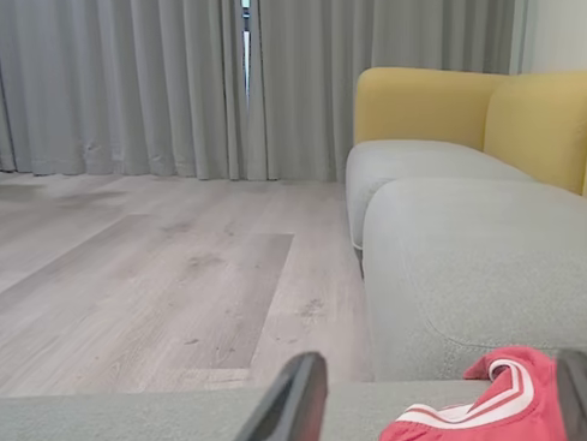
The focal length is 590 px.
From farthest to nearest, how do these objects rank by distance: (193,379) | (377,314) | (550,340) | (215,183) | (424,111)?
(215,183)
(424,111)
(193,379)
(377,314)
(550,340)

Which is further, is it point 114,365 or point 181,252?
point 181,252

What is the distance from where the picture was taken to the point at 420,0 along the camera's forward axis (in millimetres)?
3508

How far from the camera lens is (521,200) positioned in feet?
3.923

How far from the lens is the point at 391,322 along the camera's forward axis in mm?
791

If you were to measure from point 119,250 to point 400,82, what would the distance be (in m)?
1.420

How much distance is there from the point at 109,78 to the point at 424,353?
3.400m

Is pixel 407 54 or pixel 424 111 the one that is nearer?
pixel 424 111

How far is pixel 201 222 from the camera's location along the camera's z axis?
2.630 metres

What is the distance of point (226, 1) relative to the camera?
3595 millimetres

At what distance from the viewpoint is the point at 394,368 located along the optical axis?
69.8 centimetres

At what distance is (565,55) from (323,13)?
1.477 meters

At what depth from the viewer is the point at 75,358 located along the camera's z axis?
1351 millimetres

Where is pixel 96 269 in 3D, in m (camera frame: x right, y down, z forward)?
(-0.589, 0.161, 1.983)

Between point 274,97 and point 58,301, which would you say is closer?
point 58,301

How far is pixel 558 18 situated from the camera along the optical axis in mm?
2691

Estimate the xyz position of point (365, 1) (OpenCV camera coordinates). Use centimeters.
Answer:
(41.9, -121.8, 353.4)

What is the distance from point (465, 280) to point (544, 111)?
1400 mm

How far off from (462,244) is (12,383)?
36.23 inches

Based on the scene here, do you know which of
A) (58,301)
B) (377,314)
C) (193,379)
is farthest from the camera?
(58,301)

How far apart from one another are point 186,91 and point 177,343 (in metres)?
2.515

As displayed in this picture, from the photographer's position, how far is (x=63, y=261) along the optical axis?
2064 mm

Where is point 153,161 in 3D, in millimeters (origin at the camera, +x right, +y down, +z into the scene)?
(-783, -320, 3789)
